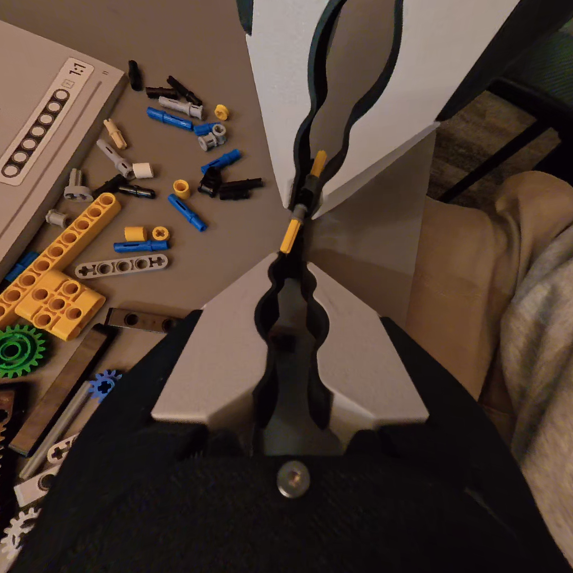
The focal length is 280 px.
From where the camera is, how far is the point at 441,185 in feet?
3.565

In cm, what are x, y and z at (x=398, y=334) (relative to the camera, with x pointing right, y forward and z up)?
(3.5, 8.6, -1.5)

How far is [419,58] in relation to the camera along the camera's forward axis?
2.88 inches

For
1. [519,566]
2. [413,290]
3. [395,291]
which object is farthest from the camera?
[413,290]

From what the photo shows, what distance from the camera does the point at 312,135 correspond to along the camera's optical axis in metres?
0.178

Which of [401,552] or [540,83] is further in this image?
[540,83]

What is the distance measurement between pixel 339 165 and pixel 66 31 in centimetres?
18.4

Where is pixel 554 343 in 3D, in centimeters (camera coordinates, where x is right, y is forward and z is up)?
(13.9, 13.9, -2.9)

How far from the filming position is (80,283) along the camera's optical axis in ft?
0.428

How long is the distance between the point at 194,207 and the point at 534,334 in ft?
0.670

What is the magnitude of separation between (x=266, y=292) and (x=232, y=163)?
0.097m

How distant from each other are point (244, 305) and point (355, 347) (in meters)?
0.041

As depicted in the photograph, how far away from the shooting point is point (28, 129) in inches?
5.63

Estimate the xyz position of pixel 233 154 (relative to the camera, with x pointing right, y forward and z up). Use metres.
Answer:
(-0.030, 0.159, 0.075)

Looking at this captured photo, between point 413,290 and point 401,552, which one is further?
point 413,290

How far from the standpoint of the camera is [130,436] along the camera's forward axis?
6.2cm

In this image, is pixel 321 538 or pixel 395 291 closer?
pixel 321 538

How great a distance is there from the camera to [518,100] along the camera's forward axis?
9.13 inches

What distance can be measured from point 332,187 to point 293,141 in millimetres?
22

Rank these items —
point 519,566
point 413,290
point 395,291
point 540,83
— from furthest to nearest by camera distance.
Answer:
point 540,83, point 413,290, point 395,291, point 519,566

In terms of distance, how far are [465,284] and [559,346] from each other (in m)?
0.073

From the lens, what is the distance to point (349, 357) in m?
0.079

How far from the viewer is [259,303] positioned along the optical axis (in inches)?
3.94
